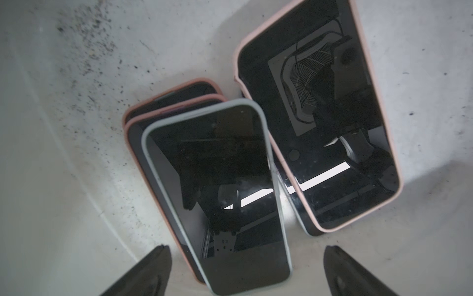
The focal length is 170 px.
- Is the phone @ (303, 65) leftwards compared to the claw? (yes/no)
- no
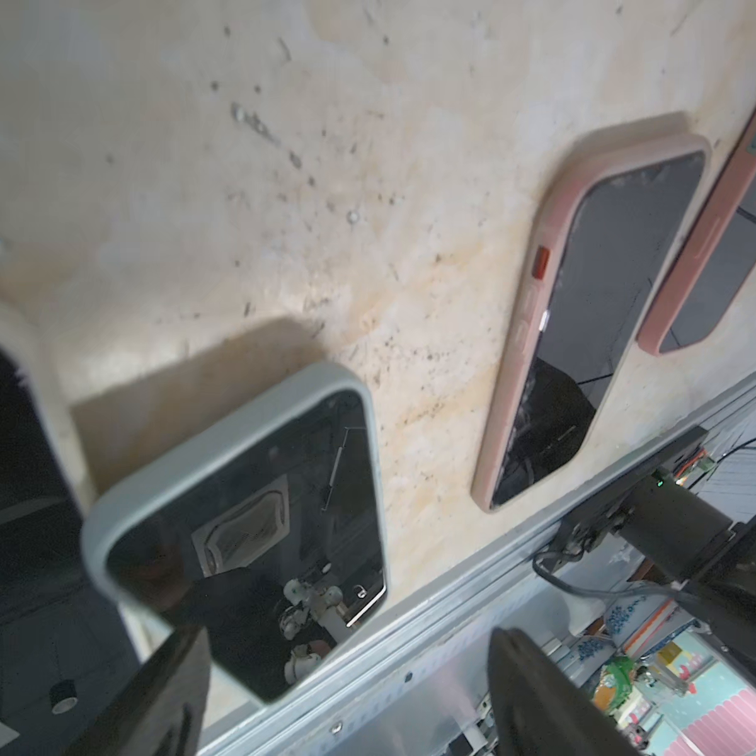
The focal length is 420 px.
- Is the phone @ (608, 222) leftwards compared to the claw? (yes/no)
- no
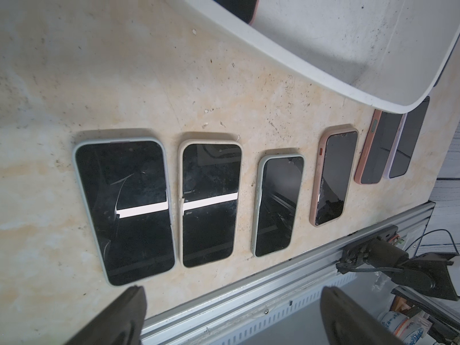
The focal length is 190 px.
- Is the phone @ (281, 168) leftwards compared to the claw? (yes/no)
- no
